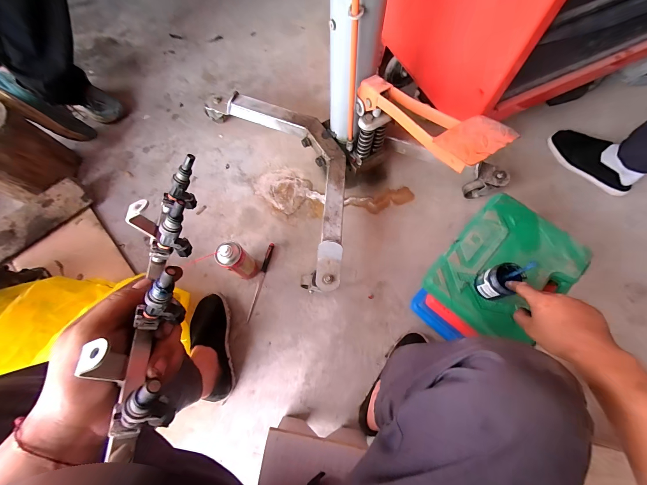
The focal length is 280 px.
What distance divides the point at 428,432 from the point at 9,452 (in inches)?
13.09

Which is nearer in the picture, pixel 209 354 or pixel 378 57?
pixel 209 354

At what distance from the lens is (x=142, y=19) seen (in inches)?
47.89

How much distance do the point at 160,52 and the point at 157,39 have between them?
91mm

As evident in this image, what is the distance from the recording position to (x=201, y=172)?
0.866 m

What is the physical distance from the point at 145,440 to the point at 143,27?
62.03 inches

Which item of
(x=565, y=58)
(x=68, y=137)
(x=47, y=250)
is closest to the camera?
(x=565, y=58)

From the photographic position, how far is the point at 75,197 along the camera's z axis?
2.893 feet

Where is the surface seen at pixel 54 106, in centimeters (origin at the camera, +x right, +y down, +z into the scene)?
(-91.3, -46.3, 93.3)

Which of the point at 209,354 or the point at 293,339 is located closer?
the point at 209,354

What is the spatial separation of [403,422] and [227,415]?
533 millimetres

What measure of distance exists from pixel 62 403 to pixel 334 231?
554 mm

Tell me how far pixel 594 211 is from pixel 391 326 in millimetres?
742

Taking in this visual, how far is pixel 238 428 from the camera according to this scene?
667 mm

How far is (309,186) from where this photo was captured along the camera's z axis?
88.5 centimetres

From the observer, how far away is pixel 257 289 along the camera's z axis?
30.43 inches

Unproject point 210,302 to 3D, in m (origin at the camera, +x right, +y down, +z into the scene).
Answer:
(-0.298, 0.157, 0.724)

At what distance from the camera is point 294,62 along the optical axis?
107.4cm

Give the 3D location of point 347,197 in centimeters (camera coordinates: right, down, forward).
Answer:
(7.7, -14.3, 86.8)

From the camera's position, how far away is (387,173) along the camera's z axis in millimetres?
887

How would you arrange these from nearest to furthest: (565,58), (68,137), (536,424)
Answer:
(536,424) < (565,58) < (68,137)

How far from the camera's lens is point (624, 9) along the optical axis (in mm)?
548

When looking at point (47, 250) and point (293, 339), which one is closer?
point (293, 339)
